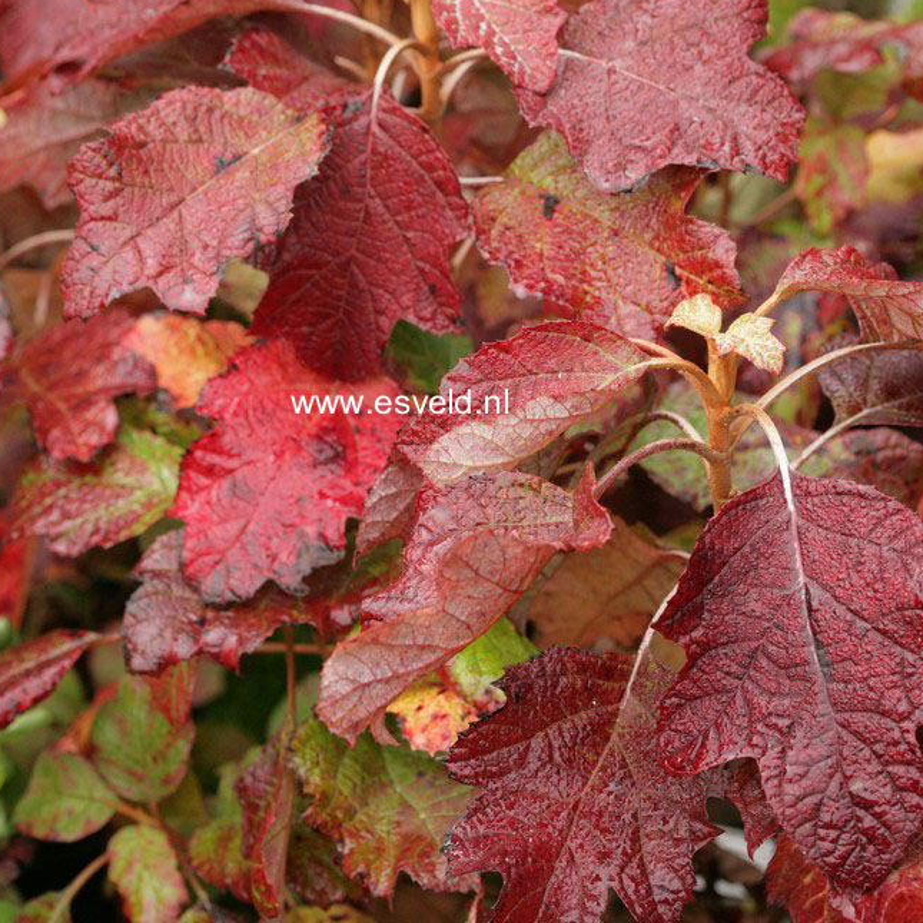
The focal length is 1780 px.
So how far away from us is the green leaf seen at 381,807 in this picture? Answer in millimeters. Tell me briefly. -> About 682mm.
Checking: how far is the red oak-shaped leaf seen at 829,661 from my camera right now? Answer in millimeters. Tell me briefly. -> Roughly 579mm from the viewpoint.
Estimate the true distance between the red oak-shaped leaf seen at 829,661 and the green leaf seen at 381,807. Answer in millimeters. Tell me briefly. -> roughly 193mm
What distance separates the leaf stem seen at 834,358 from the camera? Answer in millimeters. Tell me briefly. -> Around 662mm.
